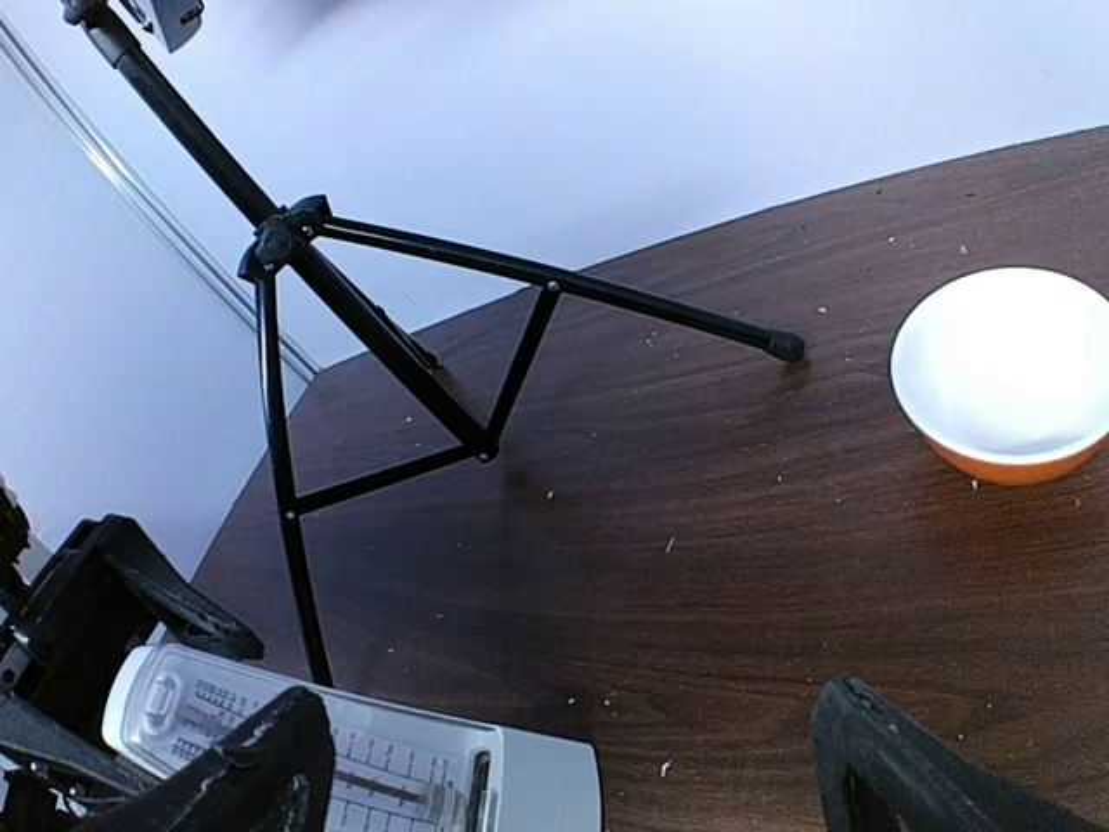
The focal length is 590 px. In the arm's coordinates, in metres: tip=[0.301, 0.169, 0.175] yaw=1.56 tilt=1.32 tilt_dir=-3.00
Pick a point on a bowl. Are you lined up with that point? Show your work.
Bowl: at (1005, 371)
Where the gripper would land if it went straight down: (792, 820)
Error right in the image ≈ 0.166 m
Error up in the image ≈ 0.155 m
Image right, in the arm's axes = (cos(yaw), sin(yaw)) = (cos(1.56), sin(1.56)) = (0.011, 1.000)
Image up, in the arm's axes = (-sin(yaw), cos(yaw)) = (-1.000, 0.011)
Move = error right × image right + error up × image up = 0.166 × (0.011, 1.000) + 0.155 × (-1.000, 0.011) = (-0.153, 0.168) m
Target = tip + move = (0.301, 0.169) + (-0.153, 0.168) = (0.148, 0.337) m
Distance to move = √((-0.153)² + 0.168²) = 0.227 m
Lined up (within 0.02 m)? 0.227 ≥ 0.02, so no
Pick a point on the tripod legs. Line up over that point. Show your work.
Tripod legs: at (401, 366)
Where the gripper would land if it went straight down: (792, 820)
Error right in the image ≈ -0.156 m
Error up in the image ≈ 0.278 m
Image right, in the arm's axes = (cos(yaw), sin(yaw)) = (cos(1.56), sin(1.56)) = (0.011, 1.000)
Image up, in the arm's axes = (-sin(yaw), cos(yaw)) = (-1.000, 0.011)
Move = error right × image right + error up × image up = -0.156 × (0.011, 1.000) + 0.278 × (-1.000, 0.011) = (-0.280, -0.153) m
Target = tip + move = (0.301, 0.169) + (-0.280, -0.153) = (0.021, 0.016) m
Distance to move = √((-0.280)² + (-0.153)²) = 0.319 m
Lined up already (within 0.02 m)? 0.319 ≥ 0.02, so no
